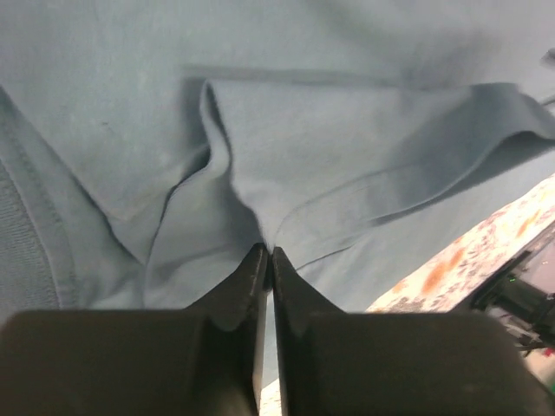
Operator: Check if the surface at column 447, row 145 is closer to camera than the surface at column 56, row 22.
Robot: nope
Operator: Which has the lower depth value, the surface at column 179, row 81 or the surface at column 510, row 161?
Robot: the surface at column 179, row 81
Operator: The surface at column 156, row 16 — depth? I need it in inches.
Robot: 3.9 inches
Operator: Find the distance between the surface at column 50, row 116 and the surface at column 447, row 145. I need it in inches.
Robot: 7.8 inches
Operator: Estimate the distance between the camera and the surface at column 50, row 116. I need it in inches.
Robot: 3.7 inches
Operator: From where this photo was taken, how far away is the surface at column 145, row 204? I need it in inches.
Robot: 4.8 inches
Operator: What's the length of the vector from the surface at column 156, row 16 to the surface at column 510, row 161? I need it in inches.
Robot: 8.4 inches
